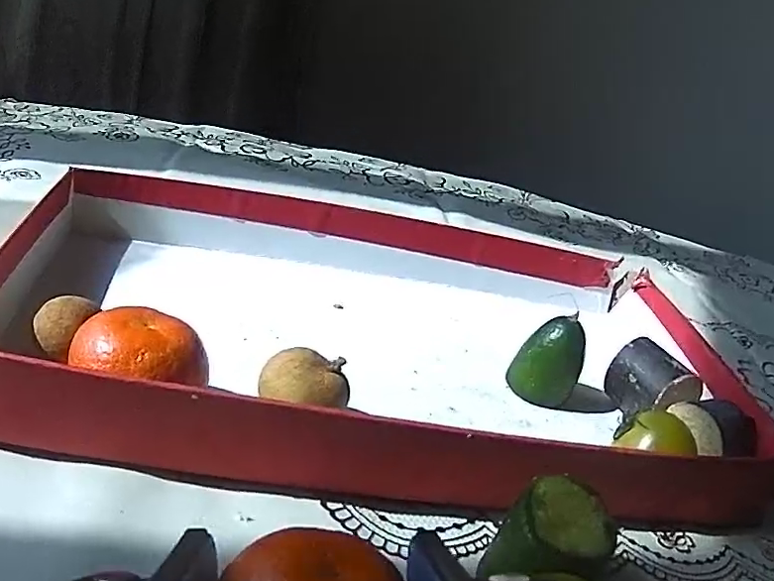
Query: What does the green fruit at (546, 367) measure lengthwise? Tell me briefly.
Result: Estimated 4.1 centimeters.
Query: Based on this photo, what's the distance between the red tray at (1, 394) and the green fruit at (546, 367)? Tell me briefly.
Result: approx 21.8 centimeters
Query: Can you tell how far the red tray is from the camera? Answer in a sentence.
Result: The camera is 20.8 centimeters from the red tray.
